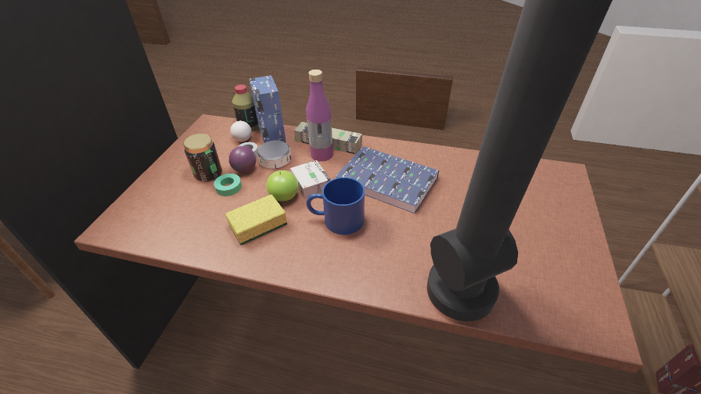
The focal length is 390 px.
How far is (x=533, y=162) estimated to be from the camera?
0.465 metres

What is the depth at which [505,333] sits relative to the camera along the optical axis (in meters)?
0.662

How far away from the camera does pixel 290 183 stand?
87.3 centimetres

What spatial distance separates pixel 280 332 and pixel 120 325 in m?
0.505

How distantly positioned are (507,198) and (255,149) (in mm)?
707

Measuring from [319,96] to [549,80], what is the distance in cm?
60.1

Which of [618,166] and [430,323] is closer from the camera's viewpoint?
[430,323]

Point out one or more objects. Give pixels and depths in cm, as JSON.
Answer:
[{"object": "bottle", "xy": [318, 119], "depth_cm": 93.4}, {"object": "box", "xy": [267, 109], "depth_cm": 100.1}, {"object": "ball", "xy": [242, 159], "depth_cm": 94.4}]

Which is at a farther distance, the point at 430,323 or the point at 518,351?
the point at 518,351

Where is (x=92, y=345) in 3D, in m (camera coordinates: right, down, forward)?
(-0.909, 0.523, 1.378)

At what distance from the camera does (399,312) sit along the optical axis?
2.284ft

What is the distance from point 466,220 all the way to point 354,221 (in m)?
0.293

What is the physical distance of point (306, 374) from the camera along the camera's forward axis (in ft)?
4.234

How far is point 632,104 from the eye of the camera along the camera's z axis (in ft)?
6.665

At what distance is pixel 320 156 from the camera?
1009 mm

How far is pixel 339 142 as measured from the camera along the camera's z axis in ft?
3.391

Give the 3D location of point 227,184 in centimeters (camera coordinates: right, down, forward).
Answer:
(-30.2, -3.0, 95.7)

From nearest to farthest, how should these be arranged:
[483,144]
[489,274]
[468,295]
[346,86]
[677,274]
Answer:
1. [483,144]
2. [489,274]
3. [468,295]
4. [677,274]
5. [346,86]
